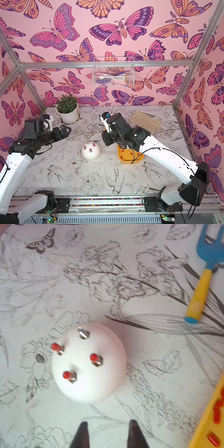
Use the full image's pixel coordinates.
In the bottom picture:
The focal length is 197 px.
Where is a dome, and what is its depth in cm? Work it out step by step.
Pixel: (98, 386)
Opposite edges: (67, 331), (110, 395)
Size in pixels = sqrt((110 - 67)^2 + (395 - 331)^2) = 77 px
True size: about 10.5 cm
Depth = focal length * true size / size in pixels = 197 * 10.5 / 77 = 26.9 cm
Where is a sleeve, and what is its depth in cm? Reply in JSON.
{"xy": [213, 439], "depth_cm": 29.6}
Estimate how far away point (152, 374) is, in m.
0.349
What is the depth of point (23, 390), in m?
0.390
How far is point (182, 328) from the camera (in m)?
0.364
